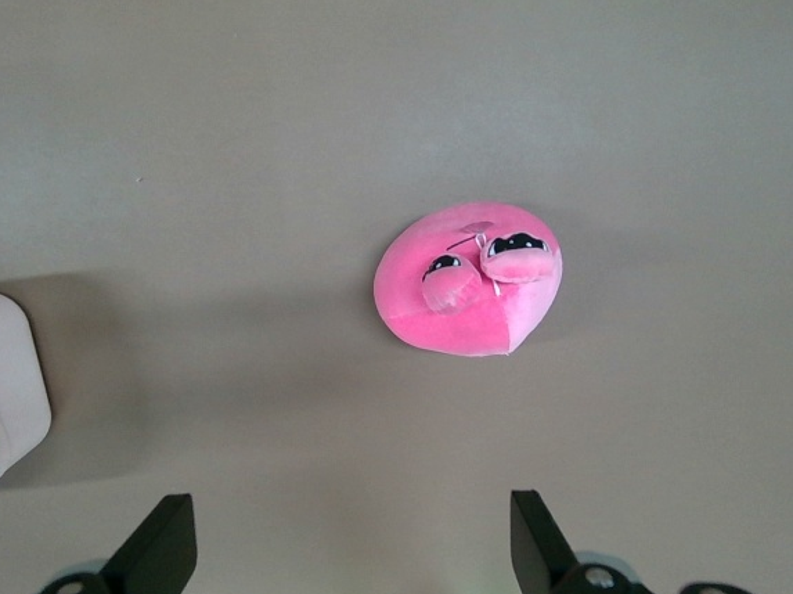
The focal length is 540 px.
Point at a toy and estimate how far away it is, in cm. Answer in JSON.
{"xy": [467, 280], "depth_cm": 41.9}
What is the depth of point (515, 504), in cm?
15.5
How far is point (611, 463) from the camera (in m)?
0.653
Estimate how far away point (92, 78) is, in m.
0.579
